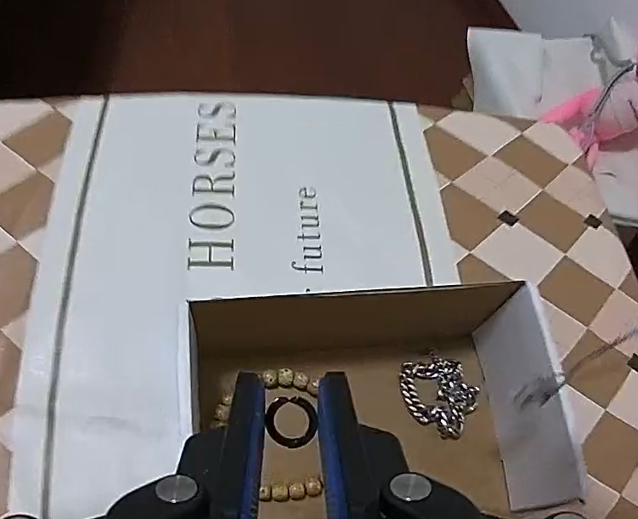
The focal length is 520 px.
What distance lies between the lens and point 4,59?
0.981 meters

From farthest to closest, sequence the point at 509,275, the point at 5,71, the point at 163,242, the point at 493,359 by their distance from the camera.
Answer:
the point at 5,71 → the point at 509,275 → the point at 163,242 → the point at 493,359

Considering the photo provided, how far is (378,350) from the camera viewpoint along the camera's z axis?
30.1 cm

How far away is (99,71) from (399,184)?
0.892 m

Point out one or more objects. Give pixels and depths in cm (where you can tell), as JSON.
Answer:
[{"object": "silver chain", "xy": [441, 398]}, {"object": "bead bracelet", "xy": [279, 381]}, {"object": "box", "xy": [532, 404], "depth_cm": 25.3}, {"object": "dark ring", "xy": [288, 421]}]

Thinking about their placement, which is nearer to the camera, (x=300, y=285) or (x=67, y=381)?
(x=67, y=381)

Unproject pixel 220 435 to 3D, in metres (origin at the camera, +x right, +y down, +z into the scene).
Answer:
(-0.019, 0.035, 0.099)

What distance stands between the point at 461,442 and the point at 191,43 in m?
1.067

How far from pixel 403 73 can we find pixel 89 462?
110.4cm

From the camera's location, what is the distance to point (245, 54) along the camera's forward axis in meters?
1.092

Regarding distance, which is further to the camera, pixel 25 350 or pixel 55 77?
pixel 55 77

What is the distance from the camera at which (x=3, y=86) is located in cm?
94.0

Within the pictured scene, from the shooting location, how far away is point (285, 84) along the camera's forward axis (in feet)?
3.490

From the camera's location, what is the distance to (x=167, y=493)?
0.253ft

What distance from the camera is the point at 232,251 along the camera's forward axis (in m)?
0.321

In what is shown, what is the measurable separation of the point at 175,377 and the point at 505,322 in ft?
0.610

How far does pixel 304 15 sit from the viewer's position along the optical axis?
1204 millimetres

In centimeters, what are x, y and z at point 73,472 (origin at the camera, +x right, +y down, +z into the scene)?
(-12.8, 11.4, 23.8)
